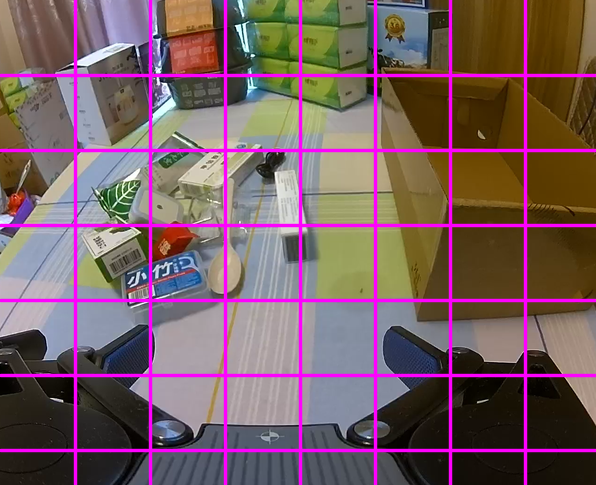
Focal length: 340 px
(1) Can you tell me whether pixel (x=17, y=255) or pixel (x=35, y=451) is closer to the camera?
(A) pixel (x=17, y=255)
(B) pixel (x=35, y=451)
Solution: B
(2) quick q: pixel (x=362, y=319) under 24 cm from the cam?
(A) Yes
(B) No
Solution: B
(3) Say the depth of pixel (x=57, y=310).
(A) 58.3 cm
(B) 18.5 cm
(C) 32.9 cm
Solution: C
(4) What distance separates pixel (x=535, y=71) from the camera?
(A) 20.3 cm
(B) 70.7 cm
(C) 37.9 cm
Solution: B
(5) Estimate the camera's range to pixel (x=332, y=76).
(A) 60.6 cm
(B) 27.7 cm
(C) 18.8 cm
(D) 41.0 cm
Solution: A
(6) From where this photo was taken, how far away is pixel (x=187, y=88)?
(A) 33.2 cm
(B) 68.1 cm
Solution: B
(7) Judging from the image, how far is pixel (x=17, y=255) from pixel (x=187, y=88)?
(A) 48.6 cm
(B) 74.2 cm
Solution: A
